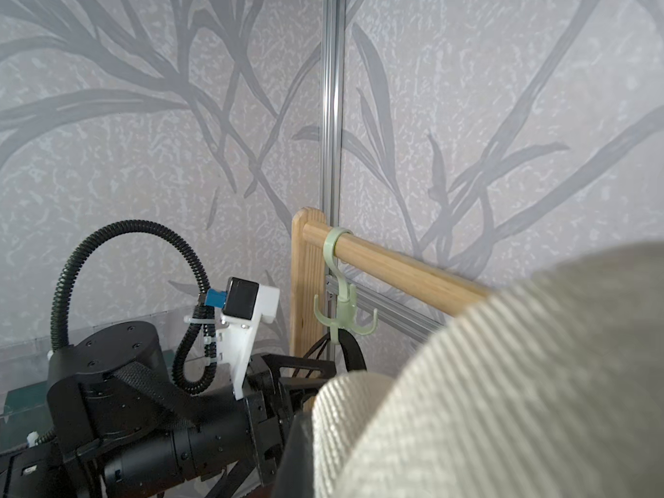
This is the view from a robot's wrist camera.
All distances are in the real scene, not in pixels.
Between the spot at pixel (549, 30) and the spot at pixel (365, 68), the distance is 0.295 m.
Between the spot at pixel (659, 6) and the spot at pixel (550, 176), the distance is 0.167 m.
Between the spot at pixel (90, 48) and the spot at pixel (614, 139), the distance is 0.648 m.
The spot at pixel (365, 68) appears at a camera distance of 0.602 m.
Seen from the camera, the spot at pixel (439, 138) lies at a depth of 0.518 m.
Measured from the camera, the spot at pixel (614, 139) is 0.367 m away.
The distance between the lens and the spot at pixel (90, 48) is 0.417 m.
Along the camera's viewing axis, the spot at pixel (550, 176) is 0.417 m out.
